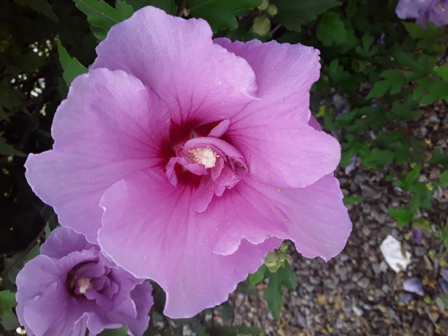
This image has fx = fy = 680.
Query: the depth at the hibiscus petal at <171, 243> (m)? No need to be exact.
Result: About 0.21 m
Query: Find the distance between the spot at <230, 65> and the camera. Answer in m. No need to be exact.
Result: About 0.19 m
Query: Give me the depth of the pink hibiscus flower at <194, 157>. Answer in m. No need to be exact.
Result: About 0.22 m
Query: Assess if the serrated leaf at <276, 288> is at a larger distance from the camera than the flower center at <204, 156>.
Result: Yep
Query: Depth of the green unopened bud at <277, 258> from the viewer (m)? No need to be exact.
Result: About 0.29 m
